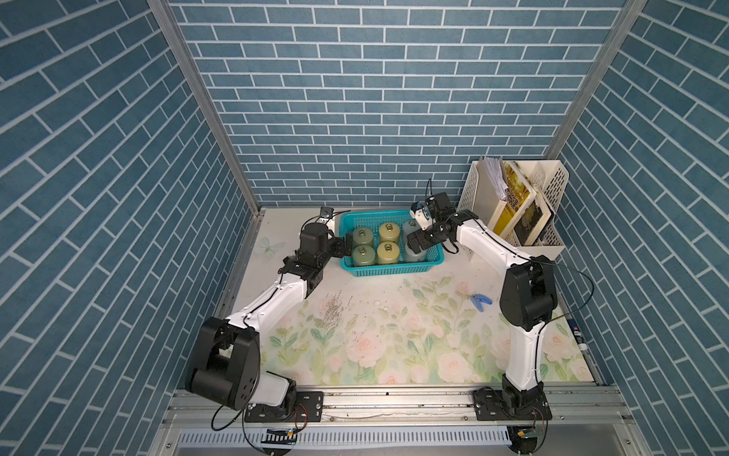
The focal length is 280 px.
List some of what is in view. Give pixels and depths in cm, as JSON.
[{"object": "dark cover book", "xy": [537, 213], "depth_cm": 95.4}]
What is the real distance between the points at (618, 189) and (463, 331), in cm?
60.1
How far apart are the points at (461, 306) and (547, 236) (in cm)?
47.2
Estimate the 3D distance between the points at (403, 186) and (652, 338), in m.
0.88
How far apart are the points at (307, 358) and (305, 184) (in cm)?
68.4
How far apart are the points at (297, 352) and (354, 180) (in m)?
0.68
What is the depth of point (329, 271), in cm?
103.1
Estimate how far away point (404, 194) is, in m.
1.23
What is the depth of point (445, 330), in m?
0.89
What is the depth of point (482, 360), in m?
0.83
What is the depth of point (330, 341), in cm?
87.0
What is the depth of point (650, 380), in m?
0.69
